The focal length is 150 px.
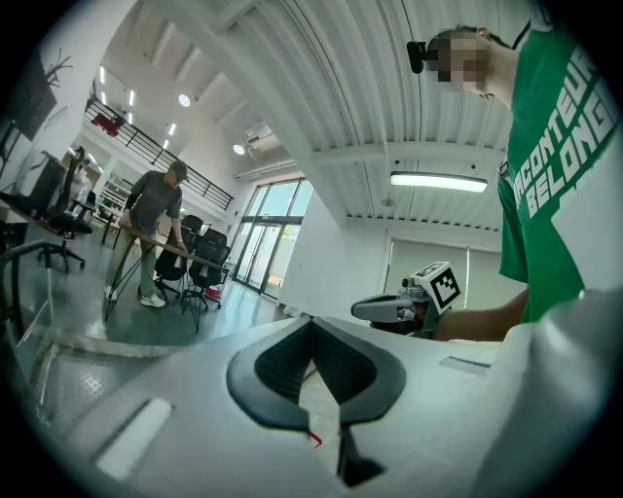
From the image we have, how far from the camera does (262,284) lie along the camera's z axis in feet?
14.618

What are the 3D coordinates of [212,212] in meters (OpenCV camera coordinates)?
(-4.468, -1.572, 5.865)

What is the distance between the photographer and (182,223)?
150.9 centimetres

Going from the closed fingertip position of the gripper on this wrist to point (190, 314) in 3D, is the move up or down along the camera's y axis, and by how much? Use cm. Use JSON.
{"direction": "down", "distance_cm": 79.6}

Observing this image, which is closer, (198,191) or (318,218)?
(318,218)

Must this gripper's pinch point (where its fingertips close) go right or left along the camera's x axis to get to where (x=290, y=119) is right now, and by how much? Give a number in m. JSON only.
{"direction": "left", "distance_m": 0.251}

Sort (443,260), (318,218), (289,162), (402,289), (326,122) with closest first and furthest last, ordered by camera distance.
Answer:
1. (402,289)
2. (326,122)
3. (443,260)
4. (318,218)
5. (289,162)

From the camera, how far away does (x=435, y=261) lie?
101.21 inches

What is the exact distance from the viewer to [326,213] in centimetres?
394.0

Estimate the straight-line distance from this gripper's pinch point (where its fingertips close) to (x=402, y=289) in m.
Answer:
0.235

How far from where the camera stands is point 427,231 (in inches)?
104.06

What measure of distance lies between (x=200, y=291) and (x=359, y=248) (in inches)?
128.96

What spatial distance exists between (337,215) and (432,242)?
85.28 inches

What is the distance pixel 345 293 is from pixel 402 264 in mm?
1399

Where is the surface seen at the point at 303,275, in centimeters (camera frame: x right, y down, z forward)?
(-20.5, 71.9, 364.2)

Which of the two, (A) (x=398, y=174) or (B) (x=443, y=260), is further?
(B) (x=443, y=260)

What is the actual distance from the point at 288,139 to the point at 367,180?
1339 mm

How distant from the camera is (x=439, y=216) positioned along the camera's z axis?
2303 millimetres

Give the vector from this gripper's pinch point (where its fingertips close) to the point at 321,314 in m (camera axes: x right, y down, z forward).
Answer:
(0.222, 1.458, 3.001)

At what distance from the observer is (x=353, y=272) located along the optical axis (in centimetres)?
312.5

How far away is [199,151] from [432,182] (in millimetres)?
7727

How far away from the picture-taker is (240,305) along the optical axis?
8.777 feet

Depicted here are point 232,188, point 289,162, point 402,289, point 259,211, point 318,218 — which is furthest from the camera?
point 232,188

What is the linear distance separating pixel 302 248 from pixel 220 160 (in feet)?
19.291

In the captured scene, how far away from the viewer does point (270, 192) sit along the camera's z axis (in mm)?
6010

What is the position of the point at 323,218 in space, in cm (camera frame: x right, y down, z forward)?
(33.1, -78.2, 393.3)

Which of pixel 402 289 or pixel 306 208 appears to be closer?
pixel 402 289
